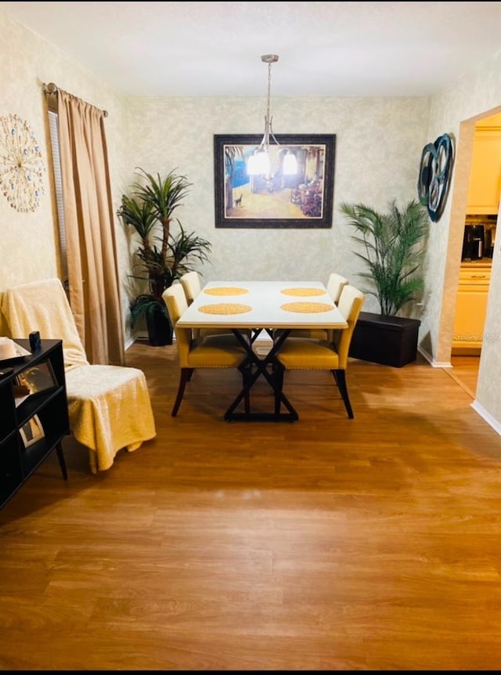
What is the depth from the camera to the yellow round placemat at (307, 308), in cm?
334.2
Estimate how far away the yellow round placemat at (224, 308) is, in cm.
330.1
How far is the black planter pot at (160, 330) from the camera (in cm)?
490.2
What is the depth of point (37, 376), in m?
2.494
